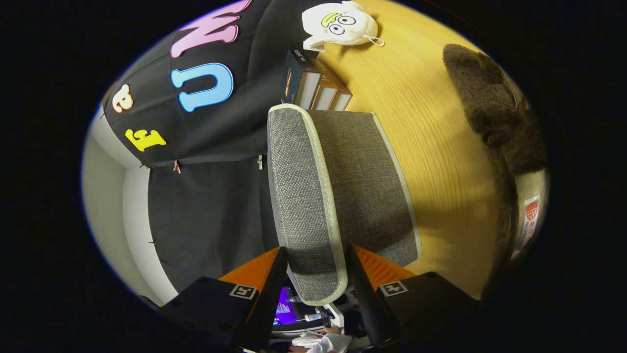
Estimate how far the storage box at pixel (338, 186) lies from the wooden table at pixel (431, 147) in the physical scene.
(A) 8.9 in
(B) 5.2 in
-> (B) 5.2 in
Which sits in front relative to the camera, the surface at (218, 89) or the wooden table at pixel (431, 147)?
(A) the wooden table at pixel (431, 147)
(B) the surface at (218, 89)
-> (A) the wooden table at pixel (431, 147)
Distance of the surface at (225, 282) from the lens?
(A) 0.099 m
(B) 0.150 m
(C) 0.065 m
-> (C) 0.065 m
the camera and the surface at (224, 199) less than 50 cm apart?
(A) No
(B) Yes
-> (A) No
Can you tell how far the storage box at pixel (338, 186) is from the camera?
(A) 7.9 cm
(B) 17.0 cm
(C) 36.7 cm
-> (B) 17.0 cm
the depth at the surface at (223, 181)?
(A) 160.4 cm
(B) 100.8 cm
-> (B) 100.8 cm
